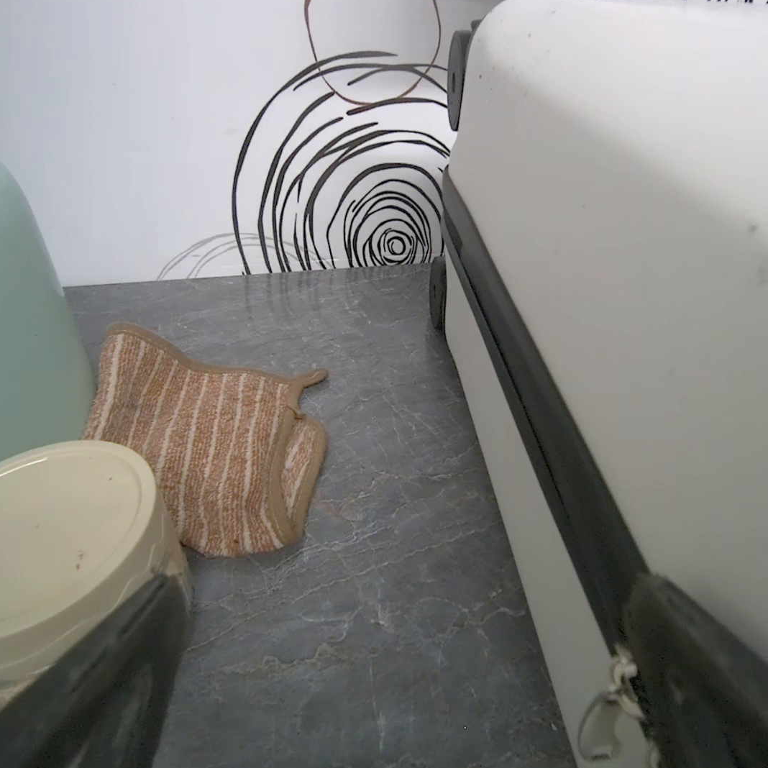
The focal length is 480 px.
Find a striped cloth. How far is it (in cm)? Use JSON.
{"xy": [221, 448], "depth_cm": 27.7}
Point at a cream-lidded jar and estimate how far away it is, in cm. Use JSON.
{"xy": [20, 545], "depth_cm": 16.7}
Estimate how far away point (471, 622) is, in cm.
22.6
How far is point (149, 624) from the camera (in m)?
0.084
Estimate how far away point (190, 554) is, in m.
0.244
